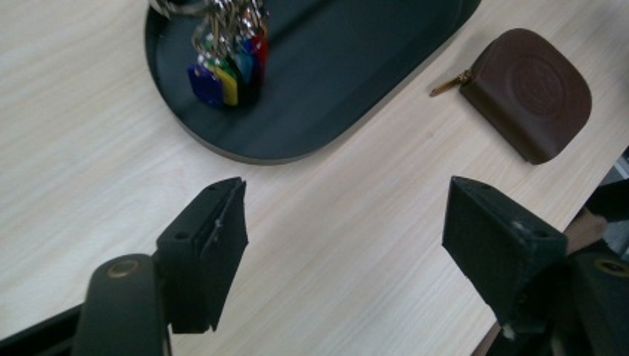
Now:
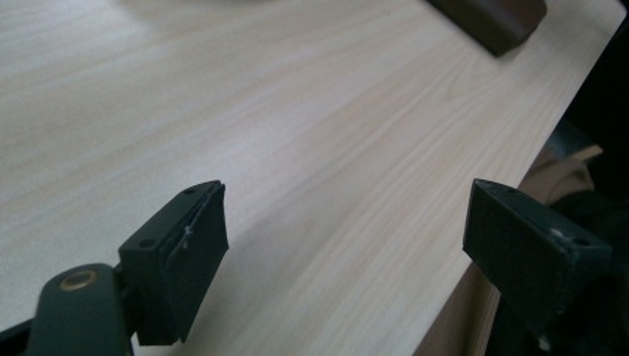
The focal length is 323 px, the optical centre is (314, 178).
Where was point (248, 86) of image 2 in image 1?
[315, 253]
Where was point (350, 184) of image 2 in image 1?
[383, 322]
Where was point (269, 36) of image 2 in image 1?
[329, 197]
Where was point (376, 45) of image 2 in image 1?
[416, 180]
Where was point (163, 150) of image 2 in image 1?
[265, 319]
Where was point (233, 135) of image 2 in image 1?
[307, 299]
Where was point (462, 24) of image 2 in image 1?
[501, 133]
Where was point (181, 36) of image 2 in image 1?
[265, 216]
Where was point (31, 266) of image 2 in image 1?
out of view
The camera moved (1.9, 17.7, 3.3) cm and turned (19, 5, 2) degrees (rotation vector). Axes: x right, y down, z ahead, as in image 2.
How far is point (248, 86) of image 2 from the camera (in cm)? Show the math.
In image 1: (315, 253)
Lens distortion: small
Corrected for the turn = (315, 253) rotated by (-19, -5, -2) degrees = (290, 381)
Parallax in y = 381 − 86 = 295 px
Pixels from centre = 381 − 178 = 203 px
Depth = (focal length × move down − pixels from centre × move ahead) ÷ parallax = (323 × 17.7 − 203 × 3.3) ÷ 295 = (5717.1 − 669.9) ÷ 295 = 5047.2 ÷ 295 = 17.1 cm
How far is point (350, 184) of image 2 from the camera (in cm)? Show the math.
In image 1: (383, 322)
Lens distortion: small
Corrected for the turn = (383, 322) rotated by (-19, -5, -2) degrees = (375, 472)
Parallax in y = 472 − 184 = 288 px
Pixels from centre = 472 − 178 = 294 px
Depth = (focal length × move down − pixels from centre × move ahead) ÷ parallax = (323 × 17.7 − 294 × 3.3) ÷ 288 = (5717.1 − 970.2) ÷ 288 = 4746.9 ÷ 288 = 16.5 cm
